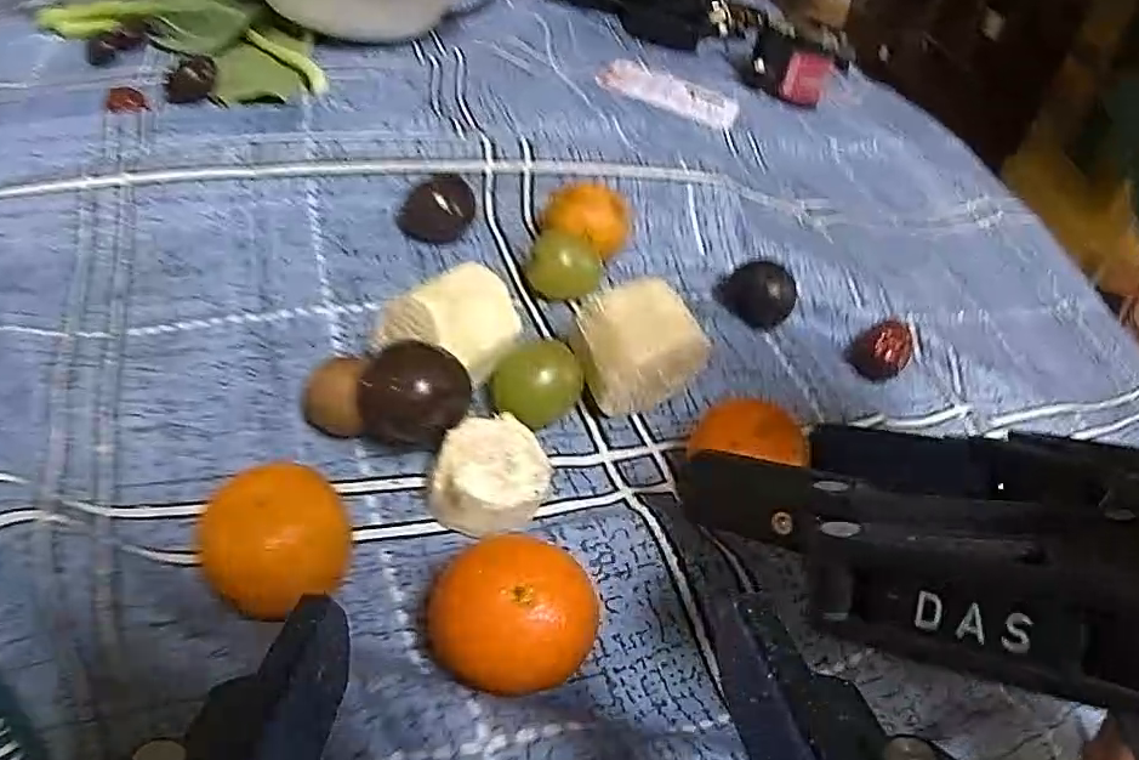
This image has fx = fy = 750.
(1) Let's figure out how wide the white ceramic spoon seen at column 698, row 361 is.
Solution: can't see any white ceramic spoon
